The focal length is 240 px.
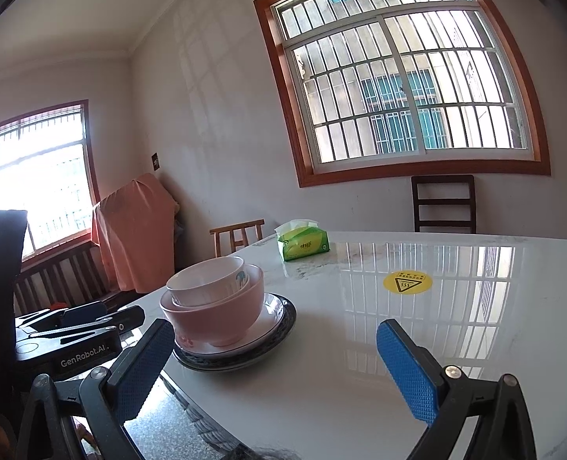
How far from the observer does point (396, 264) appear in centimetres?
48.4

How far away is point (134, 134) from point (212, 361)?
3.192 meters

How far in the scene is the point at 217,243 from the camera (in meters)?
1.657

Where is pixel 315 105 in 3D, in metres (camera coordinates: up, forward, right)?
(0.846, 1.474, 0.220)

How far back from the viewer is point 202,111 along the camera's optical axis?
178.6cm

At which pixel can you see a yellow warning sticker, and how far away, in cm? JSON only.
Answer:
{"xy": [407, 282], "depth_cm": 39.9}

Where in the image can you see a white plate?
(264, 319)

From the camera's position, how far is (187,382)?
252 mm

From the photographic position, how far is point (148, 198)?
6.819 feet

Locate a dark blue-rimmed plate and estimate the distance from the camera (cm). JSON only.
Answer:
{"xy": [236, 358], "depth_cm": 24.9}

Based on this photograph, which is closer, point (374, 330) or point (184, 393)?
point (184, 393)

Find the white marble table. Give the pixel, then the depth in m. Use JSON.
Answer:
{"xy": [354, 356], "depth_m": 0.255}

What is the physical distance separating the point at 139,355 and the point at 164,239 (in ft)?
7.418

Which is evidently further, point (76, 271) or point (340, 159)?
point (76, 271)

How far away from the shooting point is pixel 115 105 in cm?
222.1

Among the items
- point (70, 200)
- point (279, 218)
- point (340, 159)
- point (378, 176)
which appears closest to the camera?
point (378, 176)

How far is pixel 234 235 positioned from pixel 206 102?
1135mm

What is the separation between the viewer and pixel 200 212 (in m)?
2.131

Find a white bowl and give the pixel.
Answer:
[208,280]

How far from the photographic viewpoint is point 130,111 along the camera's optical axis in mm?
2394

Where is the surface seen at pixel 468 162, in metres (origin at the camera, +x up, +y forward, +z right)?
(0.342, 0.873, 0.880)

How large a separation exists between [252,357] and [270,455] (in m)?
0.121

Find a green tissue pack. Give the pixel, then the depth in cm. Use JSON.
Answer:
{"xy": [302, 241], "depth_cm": 63.6}
